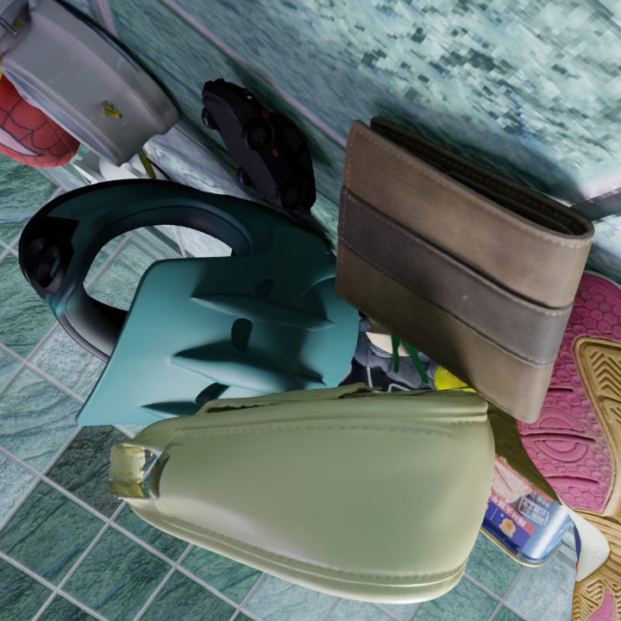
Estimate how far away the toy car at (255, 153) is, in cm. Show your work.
Endpoints: (201, 110), (316, 192)
True size ≈ 7.8 cm
Apparent size = sqrt((316 - 201)^2 + (192 - 110)^2) = 141 px
Focal length ≈ 790 px
Depth = focal length * true size / apparent size = 790 * 7.8 / 141 = 43.7 cm
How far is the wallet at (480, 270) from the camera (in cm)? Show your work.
Endpoints: (340, 208), (569, 318)
True size ≈ 11.1 cm
Apparent size = sqrt((569 - 340)^2 + (318 - 208)^2) = 254 px
Depth = focal length * true size / apparent size = 790 * 11.1 / 254 = 34.5 cm
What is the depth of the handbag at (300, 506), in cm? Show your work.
Endpoints: (110, 472), (488, 496)
True size ≈ 20.8 cm
Apparent size = sqrt((488 - 110)^2 + (496 - 472)^2) = 379 px
Depth = focal length * true size / apparent size = 790 * 20.8 / 379 = 43.4 cm
